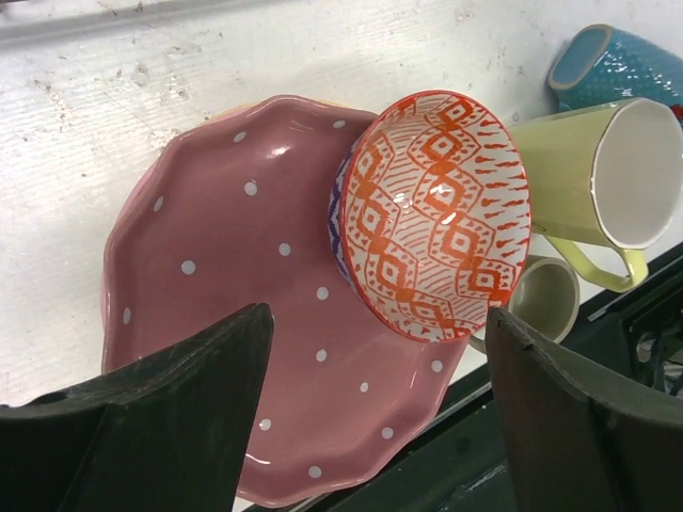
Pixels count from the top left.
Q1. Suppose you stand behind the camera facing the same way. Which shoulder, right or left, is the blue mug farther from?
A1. left

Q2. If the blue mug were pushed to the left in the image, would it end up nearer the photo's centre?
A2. yes

